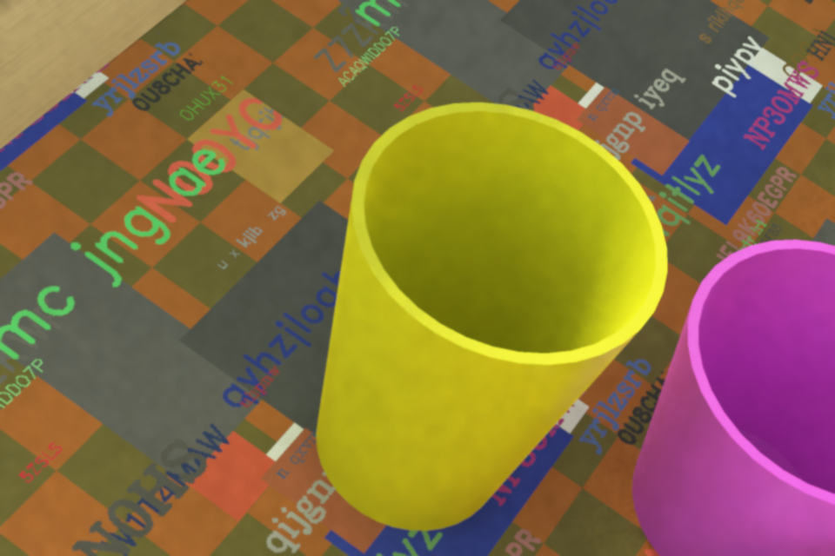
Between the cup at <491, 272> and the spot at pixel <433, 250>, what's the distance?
18 millimetres.
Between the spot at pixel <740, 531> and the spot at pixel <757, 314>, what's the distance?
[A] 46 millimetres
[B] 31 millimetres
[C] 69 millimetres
[C] 69 millimetres
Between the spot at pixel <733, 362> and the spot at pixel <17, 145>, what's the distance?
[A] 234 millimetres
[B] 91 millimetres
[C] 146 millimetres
[A] 234 millimetres
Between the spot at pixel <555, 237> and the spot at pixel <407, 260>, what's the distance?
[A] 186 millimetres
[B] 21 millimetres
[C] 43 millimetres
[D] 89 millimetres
[C] 43 millimetres
